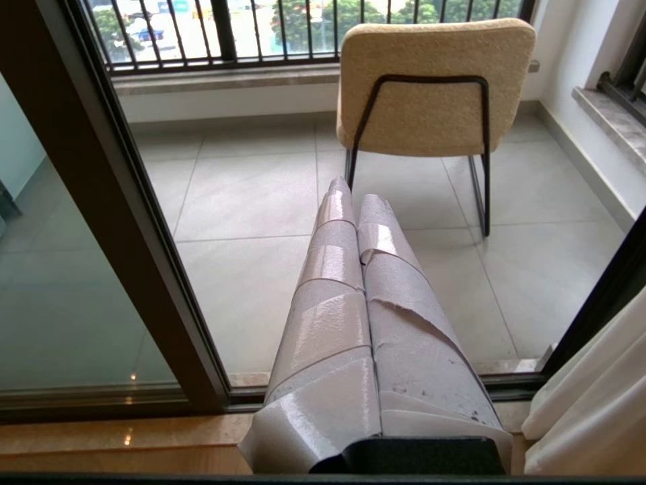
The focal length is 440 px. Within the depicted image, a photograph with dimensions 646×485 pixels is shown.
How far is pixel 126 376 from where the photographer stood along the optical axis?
108.7 centimetres

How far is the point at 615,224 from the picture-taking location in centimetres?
173.6

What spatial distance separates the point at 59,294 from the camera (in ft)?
2.737

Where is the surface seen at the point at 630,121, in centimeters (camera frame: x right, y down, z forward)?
(120.6, -47.4, 172.5)

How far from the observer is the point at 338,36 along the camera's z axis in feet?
7.032

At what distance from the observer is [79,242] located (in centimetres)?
73.4

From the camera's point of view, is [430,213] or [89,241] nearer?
[89,241]

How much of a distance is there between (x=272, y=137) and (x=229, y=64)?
1.369 feet

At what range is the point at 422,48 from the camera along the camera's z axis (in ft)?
3.937

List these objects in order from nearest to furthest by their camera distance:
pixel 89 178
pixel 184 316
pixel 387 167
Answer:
pixel 89 178, pixel 184 316, pixel 387 167

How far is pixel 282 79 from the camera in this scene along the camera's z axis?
84.90 inches

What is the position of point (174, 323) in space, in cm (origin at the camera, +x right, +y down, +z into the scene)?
(-30.3, 16.7, 89.2)

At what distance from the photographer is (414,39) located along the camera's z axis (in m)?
1.183

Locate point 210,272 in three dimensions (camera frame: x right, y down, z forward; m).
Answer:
(-0.416, 0.113, 1.622)

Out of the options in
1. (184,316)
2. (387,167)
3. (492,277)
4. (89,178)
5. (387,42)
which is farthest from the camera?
(387,167)

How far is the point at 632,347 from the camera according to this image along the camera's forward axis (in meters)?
0.715

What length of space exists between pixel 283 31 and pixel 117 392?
5.715 ft

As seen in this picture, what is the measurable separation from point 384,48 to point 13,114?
0.939m

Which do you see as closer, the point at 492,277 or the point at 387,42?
the point at 387,42

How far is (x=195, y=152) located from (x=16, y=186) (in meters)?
1.577

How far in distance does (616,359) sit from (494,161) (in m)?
1.439

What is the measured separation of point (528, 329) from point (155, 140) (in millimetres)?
1912

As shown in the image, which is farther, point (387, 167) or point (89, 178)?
point (387, 167)
